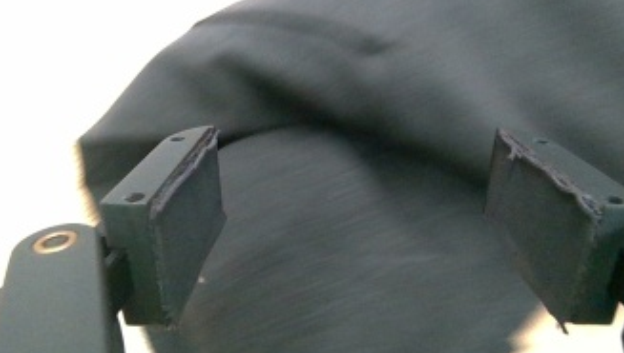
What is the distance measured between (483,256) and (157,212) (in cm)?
14.3

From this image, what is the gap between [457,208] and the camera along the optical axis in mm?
184

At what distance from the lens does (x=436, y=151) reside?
18.8cm

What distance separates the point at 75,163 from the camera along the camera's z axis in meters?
0.19

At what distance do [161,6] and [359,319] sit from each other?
208 millimetres

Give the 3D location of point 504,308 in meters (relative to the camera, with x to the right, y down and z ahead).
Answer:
(0.078, 0.053, 0.165)

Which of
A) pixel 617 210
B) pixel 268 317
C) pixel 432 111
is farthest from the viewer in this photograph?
pixel 432 111

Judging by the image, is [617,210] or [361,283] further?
[361,283]

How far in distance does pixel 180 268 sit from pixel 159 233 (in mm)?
13

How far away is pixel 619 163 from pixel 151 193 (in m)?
0.19

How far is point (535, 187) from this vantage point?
0.292 ft

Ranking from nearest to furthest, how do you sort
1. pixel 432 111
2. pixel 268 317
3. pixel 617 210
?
pixel 617 210 < pixel 268 317 < pixel 432 111

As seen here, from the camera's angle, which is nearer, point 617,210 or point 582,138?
point 617,210

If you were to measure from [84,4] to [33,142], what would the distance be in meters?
0.10

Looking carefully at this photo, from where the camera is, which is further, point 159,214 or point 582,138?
point 582,138

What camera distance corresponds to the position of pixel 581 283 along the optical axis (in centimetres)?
7.6

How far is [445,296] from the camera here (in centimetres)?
16.6

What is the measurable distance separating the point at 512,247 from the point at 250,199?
0.12 meters

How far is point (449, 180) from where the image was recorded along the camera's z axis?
189 millimetres

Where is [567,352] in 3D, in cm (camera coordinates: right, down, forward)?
(10.1, 6.9, 16.0)

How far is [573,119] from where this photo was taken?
7.22 inches

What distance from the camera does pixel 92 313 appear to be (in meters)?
0.06

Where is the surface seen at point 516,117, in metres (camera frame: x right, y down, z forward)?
(0.094, -0.027, 0.186)
